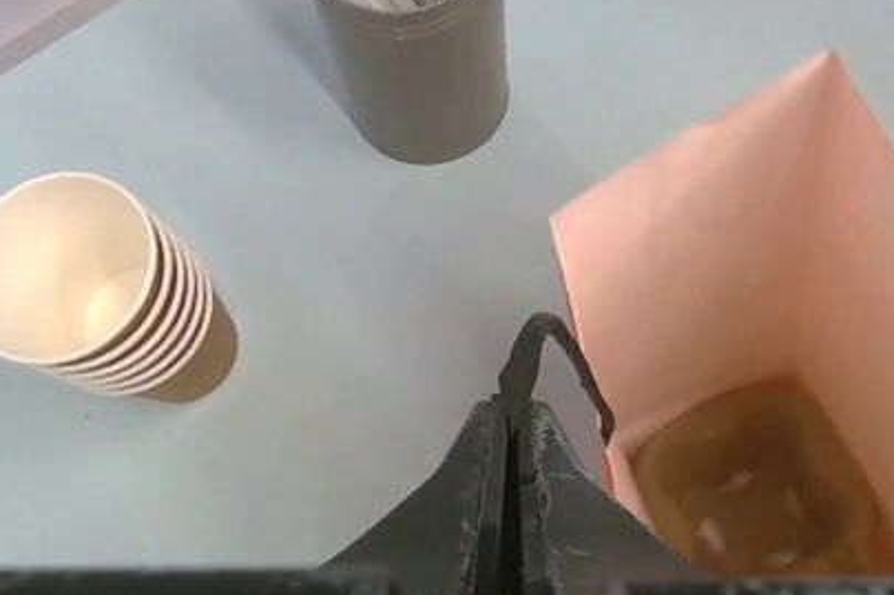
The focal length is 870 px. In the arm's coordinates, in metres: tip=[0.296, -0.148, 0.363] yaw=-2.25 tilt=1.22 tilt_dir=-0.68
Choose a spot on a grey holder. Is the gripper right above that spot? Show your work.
Grey holder: pixel (421, 71)
Going straight down, the gripper lands at: (525, 554)
Offset right in the picture: about -0.052 m
Offset up in the picture: about 0.239 m
Picture right, in the arm's axes = (cos(yaw), sin(yaw)) = (cos(-2.25), sin(-2.25)) = (-0.628, -0.778)
Picture up, in the arm's axes = (-sin(yaw), cos(yaw)) = (0.778, -0.628)
Move = offset right * picture right + offset up * picture up = -0.052 * (-0.628, -0.778) + 0.239 * (0.778, -0.628) = (0.219, -0.110) m
Target = tip + move = (0.296, -0.148) + (0.219, -0.110) = (0.515, -0.258) m
Length of the move = sqrt(0.219^2 + (-0.110)^2) = 0.245 m
Lined up (within 0.02 m)? 0.245 >= 0.02, so no
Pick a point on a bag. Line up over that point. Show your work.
Bag: pixel (757, 251)
Going straight down, the gripper lands at: (525, 554)
Offset right in the picture: about 0.095 m
Offset up in the picture: about 0.102 m
Picture right, in the arm's axes = (cos(yaw), sin(yaw)) = (cos(-2.25), sin(-2.25)) = (-0.628, -0.778)
Picture up, in the arm's axes = (-sin(yaw), cos(yaw)) = (0.778, -0.628)
Move = offset right * picture right + offset up * picture up = 0.095 * (-0.628, -0.778) + 0.102 * (0.778, -0.628) = (0.020, -0.138) m
Target = tip + move = (0.296, -0.148) + (0.020, -0.138) = (0.316, -0.286) m
Length of the move = sqrt(0.020^2 + (-0.138)^2) = 0.139 m
Lined up before the move (within 0.02 m)? 0.139 >= 0.02, so no
